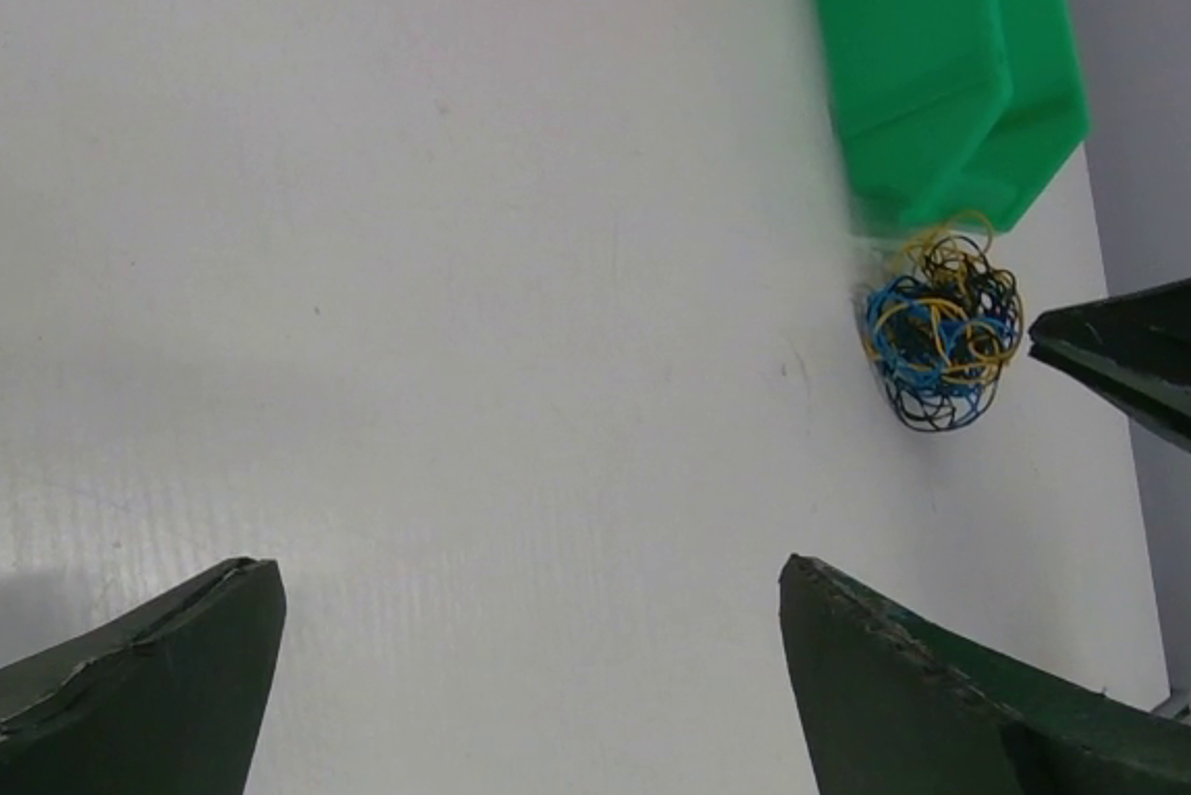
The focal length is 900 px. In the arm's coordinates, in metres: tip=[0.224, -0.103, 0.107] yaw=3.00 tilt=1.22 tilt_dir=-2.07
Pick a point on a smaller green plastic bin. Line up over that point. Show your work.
Smaller green plastic bin: at (947, 32)
Going straight down, the gripper lands at: (274, 602)
Offset right in the image ≈ 0.266 m
Offset up in the image ≈ 0.254 m
Image right, in the arm's axes = (cos(yaw), sin(yaw)) = (cos(3.00), sin(3.00)) = (-0.990, 0.141)
Image up, in the arm's axes = (-sin(yaw), cos(yaw)) = (-0.141, -0.990)
Move = offset right × image right + offset up × image up = 0.266 × (-0.990, 0.141) + 0.254 × (-0.141, -0.990) = (-0.299, -0.214) m
Target = tip + move = (0.224, -0.103) + (-0.299, -0.214) = (-0.075, -0.317) m
Length of the move = √((-0.299)² + (-0.214)²) = 0.368 m
Already lined up (within 0.02 m)? 0.368 ≥ 0.02, so no
